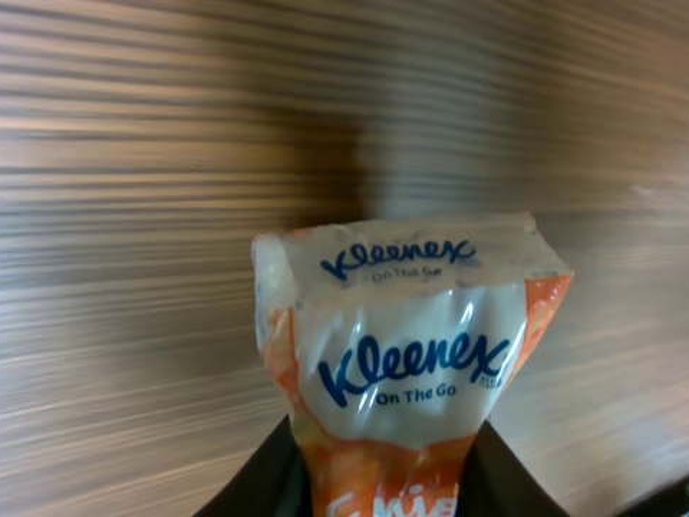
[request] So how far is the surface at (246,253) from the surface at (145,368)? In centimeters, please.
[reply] 4 cm
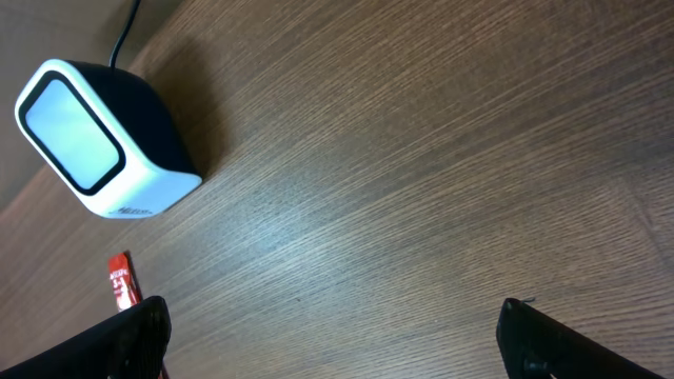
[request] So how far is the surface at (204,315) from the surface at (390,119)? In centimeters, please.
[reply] 25 cm
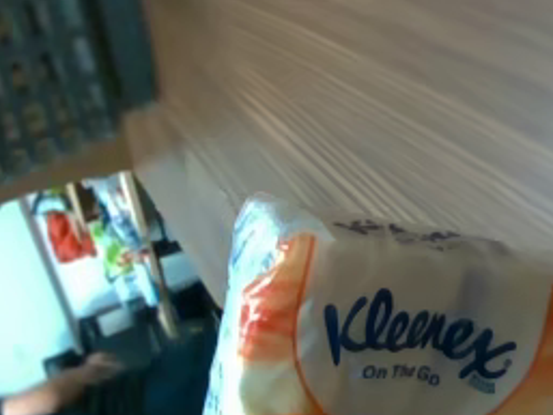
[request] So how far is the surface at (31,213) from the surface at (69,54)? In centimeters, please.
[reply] 213 cm
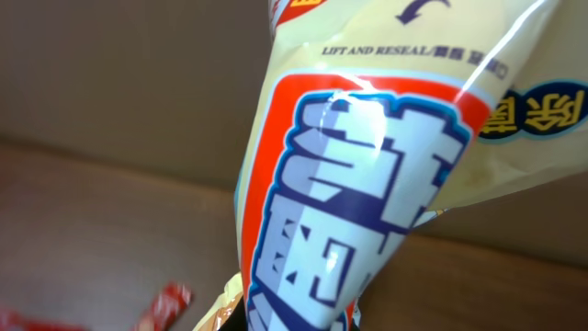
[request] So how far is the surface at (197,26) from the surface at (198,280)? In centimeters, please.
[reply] 28 cm
